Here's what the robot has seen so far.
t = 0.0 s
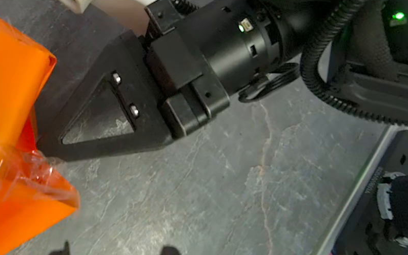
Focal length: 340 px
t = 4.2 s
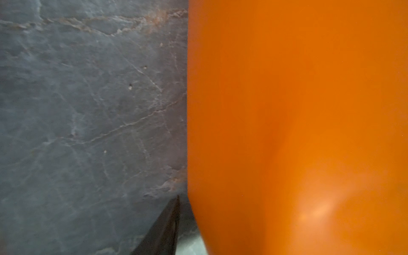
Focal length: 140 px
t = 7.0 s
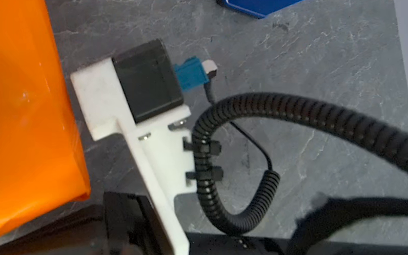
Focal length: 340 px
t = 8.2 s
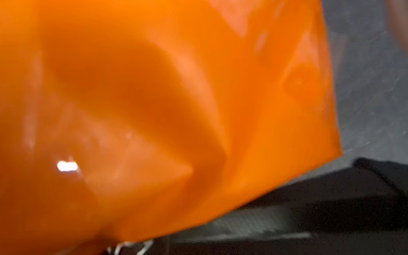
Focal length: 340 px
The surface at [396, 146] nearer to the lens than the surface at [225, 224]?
Nope.
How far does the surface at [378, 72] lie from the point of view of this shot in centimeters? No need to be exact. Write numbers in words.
Twenty-two centimetres.
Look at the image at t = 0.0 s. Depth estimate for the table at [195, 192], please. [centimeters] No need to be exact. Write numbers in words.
Thirty-one centimetres.
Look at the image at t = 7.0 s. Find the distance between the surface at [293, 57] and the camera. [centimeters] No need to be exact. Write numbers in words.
Forty-one centimetres.
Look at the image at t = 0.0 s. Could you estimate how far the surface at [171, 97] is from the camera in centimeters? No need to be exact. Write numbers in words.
Eighteen centimetres.
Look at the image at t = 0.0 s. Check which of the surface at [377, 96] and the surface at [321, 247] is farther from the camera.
The surface at [321, 247].
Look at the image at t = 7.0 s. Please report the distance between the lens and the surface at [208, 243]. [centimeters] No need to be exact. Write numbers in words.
Eighteen centimetres.
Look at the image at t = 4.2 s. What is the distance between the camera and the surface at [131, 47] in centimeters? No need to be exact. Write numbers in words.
Nine centimetres.
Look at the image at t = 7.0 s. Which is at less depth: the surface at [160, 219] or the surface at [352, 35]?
The surface at [160, 219].
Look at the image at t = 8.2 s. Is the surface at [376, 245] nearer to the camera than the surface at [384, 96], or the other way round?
The surface at [376, 245].
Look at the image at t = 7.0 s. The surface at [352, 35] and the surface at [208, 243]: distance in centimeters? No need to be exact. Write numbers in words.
Forty centimetres.
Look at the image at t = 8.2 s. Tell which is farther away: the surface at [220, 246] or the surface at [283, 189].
The surface at [283, 189].
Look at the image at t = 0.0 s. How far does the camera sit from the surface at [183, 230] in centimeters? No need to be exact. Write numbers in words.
Thirty centimetres.
